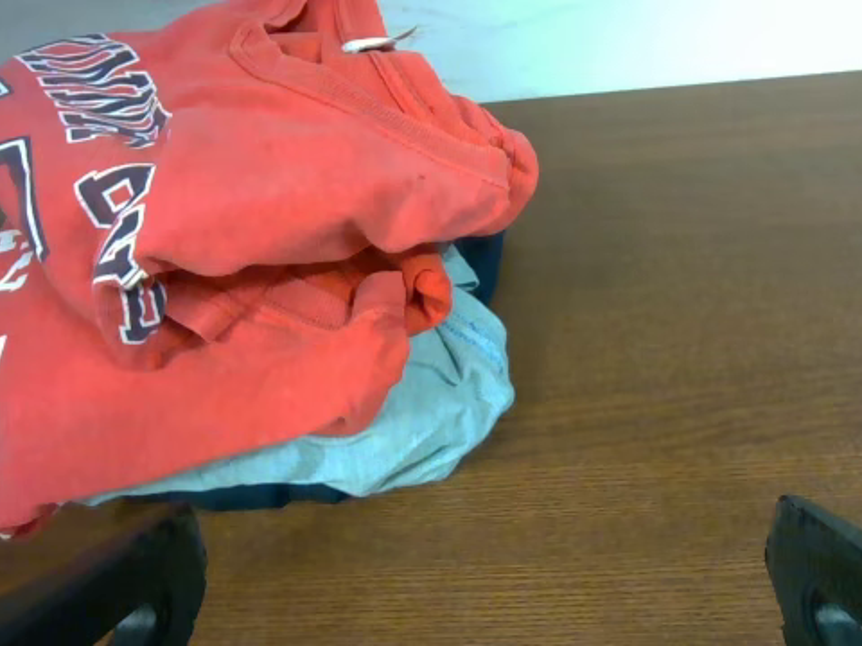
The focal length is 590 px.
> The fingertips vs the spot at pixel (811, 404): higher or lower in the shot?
lower
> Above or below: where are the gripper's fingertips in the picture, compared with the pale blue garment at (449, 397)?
below
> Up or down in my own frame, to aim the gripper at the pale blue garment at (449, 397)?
down
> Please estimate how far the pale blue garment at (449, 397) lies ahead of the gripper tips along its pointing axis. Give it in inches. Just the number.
5.6
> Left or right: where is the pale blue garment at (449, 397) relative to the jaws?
left
